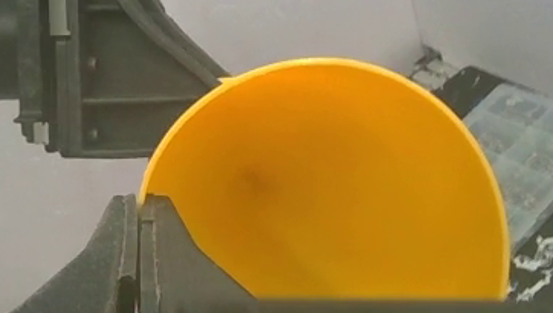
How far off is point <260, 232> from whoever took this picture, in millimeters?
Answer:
About 183 mm.
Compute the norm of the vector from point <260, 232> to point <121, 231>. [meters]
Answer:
About 0.073 m.
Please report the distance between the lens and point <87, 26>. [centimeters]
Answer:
About 26.3 cm.
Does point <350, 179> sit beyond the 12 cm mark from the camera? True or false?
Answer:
True.
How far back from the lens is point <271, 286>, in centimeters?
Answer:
About 18.0 cm.
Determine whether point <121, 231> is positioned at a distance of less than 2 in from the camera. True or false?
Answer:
False.
